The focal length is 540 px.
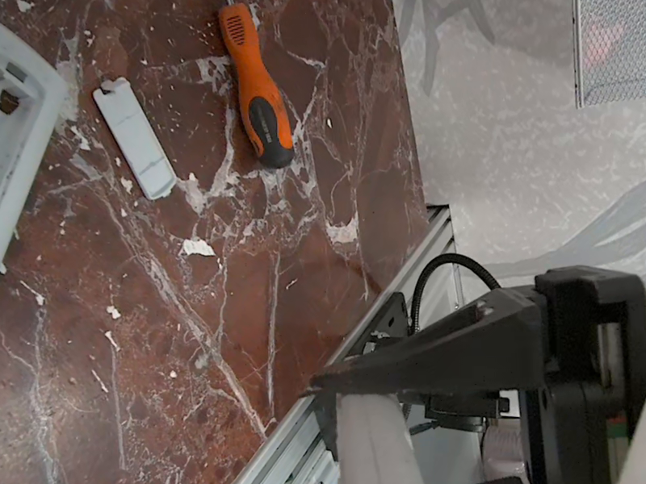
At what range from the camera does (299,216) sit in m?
0.47

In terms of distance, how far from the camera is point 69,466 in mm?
281

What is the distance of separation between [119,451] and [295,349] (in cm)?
17.4

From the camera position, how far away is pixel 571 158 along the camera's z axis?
0.69 meters

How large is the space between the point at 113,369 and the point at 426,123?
0.57 metres

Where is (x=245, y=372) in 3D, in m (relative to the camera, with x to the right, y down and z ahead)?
(-0.055, 0.091, 0.397)

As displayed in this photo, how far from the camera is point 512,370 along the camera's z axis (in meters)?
0.14

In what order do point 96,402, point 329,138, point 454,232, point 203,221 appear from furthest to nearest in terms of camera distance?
point 454,232 → point 329,138 → point 203,221 → point 96,402

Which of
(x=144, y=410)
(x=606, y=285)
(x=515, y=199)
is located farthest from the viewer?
(x=515, y=199)

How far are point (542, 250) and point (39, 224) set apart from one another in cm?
64.4

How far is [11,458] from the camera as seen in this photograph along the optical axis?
0.26m

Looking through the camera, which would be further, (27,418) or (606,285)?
(27,418)

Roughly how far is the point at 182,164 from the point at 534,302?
264 mm

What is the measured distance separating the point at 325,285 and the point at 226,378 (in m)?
0.15

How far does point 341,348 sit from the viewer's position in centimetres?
51.6

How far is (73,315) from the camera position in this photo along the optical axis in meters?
0.29

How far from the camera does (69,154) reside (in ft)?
0.98

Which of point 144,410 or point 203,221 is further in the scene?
point 203,221

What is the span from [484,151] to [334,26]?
298mm

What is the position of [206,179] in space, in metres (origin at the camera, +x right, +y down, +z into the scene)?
(-0.075, -0.036, 0.380)

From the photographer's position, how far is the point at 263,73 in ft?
1.31

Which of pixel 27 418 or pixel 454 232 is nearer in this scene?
pixel 27 418

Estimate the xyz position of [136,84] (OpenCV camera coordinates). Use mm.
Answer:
(-104, -81, 337)
